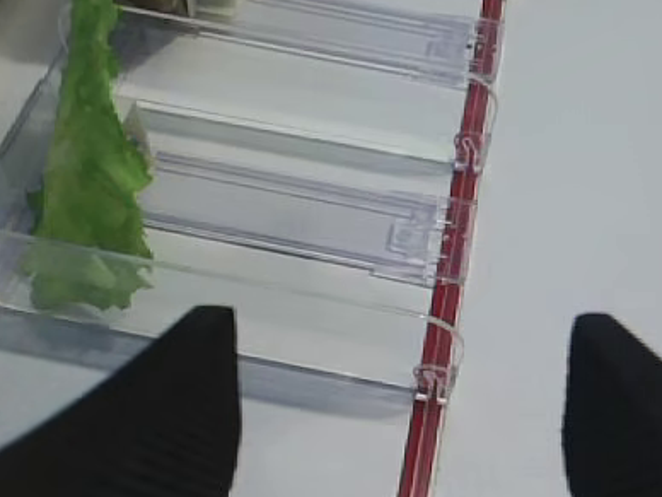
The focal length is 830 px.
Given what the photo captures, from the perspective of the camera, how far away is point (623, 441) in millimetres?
95

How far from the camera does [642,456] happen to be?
89mm

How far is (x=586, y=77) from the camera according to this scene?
0.387m

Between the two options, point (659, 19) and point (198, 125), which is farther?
point (659, 19)

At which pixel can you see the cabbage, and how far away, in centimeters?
[87, 166], 27.0 centimeters

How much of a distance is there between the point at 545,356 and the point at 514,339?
0.042ft

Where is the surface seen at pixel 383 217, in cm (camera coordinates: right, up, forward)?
(2.1, 1.3, 34.3)

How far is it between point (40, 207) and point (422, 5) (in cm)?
20.3

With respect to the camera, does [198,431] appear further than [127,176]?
No

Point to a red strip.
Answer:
[451,292]

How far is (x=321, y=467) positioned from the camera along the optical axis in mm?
290

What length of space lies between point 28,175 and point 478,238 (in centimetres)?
18.4

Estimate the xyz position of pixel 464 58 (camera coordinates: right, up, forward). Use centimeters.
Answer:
(6.4, 9.1, 39.1)

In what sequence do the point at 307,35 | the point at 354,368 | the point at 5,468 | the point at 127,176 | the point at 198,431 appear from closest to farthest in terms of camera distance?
the point at 5,468, the point at 198,431, the point at 127,176, the point at 354,368, the point at 307,35

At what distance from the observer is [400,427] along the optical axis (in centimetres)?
29.7

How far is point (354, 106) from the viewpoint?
1.227 feet

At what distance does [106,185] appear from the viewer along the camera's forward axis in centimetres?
26.7

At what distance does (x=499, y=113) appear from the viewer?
0.374 m

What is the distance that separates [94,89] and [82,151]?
22 millimetres
